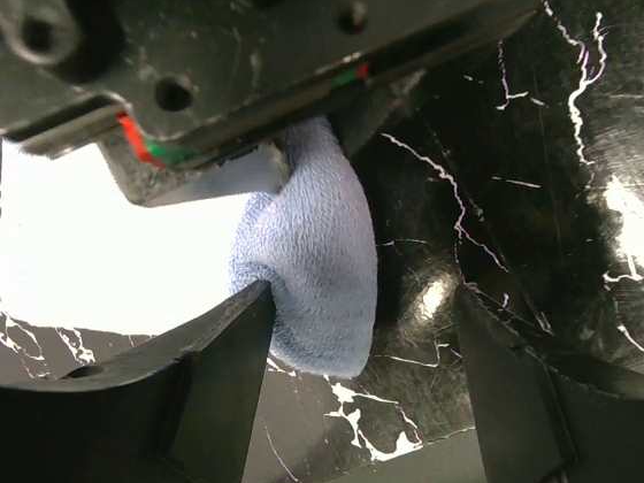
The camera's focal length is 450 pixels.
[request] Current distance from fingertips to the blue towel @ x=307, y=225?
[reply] 4.0 cm
